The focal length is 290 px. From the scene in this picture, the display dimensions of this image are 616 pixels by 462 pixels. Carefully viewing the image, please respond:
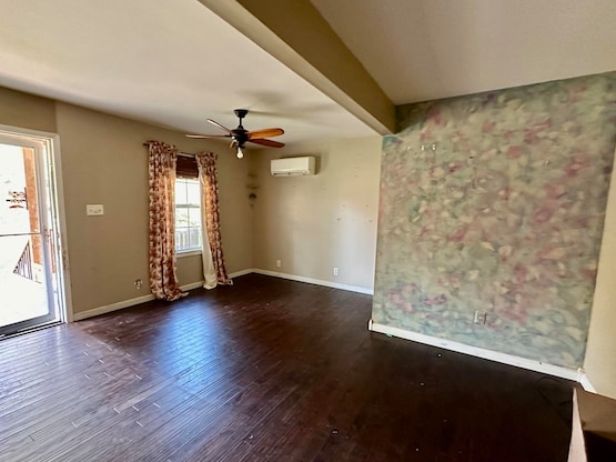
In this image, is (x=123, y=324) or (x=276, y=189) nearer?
(x=123, y=324)

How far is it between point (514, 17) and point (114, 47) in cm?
243

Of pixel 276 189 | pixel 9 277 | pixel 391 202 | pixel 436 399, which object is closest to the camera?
pixel 436 399

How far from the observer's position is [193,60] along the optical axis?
7.01ft

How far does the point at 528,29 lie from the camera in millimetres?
1765

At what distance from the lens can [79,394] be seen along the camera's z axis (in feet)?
6.95

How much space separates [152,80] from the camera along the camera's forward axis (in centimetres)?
250

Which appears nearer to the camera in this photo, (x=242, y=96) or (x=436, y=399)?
(x=436, y=399)

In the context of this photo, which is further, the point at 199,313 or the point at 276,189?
the point at 276,189

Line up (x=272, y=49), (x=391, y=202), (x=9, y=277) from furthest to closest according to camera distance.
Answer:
1. (x=9, y=277)
2. (x=391, y=202)
3. (x=272, y=49)

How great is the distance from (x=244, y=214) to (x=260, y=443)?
4.55m

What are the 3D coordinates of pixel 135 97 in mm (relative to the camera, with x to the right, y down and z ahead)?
(-1720, -1330, 2933)

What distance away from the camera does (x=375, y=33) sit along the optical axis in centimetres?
186

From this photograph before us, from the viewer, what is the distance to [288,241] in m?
5.63

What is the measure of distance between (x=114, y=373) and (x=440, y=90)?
12.2 ft

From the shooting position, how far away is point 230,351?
2829 millimetres

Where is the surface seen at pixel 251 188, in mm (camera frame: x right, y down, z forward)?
(-1149, -853, 5919)

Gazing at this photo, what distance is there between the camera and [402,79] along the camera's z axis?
2.49 m

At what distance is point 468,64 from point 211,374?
3.15 meters

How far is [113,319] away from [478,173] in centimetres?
433

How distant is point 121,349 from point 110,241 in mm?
1603

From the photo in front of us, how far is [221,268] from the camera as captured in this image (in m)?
5.16

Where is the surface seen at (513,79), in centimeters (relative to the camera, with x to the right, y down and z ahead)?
(166, -122, 246)
